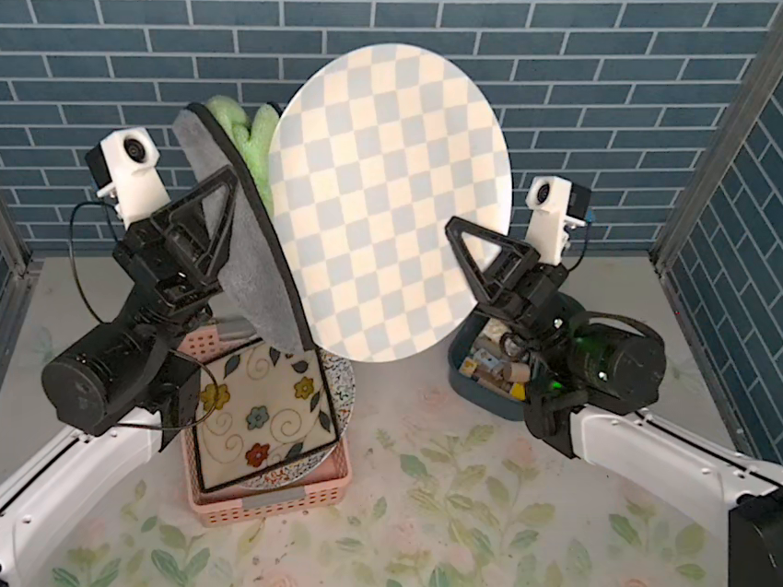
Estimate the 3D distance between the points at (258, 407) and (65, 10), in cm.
60.6
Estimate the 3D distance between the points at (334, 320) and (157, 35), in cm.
59.9
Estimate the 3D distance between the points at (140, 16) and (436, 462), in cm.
74.5
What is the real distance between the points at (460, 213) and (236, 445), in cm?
51.0
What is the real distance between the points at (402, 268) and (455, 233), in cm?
6.0
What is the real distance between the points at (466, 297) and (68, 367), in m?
0.341
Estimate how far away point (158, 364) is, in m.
0.496
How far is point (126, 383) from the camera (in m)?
0.506
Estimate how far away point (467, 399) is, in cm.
103.4
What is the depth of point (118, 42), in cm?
95.9
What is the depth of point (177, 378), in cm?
57.4
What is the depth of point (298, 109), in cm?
48.9
